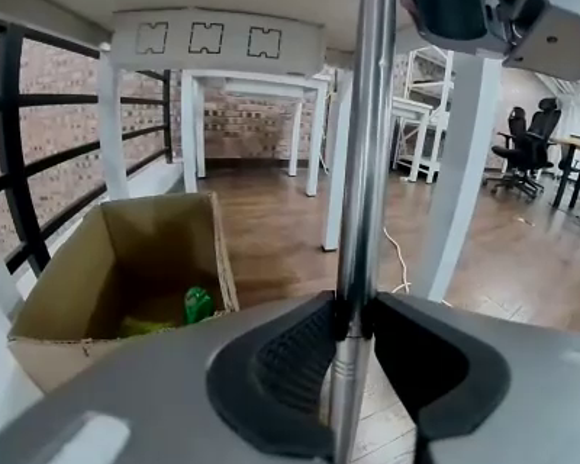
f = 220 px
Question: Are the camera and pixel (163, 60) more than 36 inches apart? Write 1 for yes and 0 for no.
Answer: 0

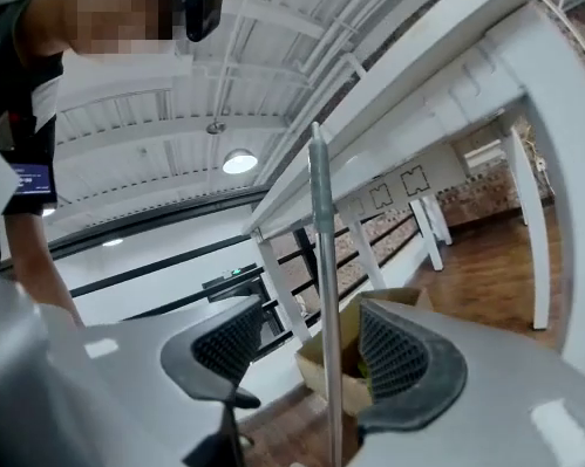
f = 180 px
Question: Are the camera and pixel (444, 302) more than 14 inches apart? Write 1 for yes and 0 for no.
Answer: 1

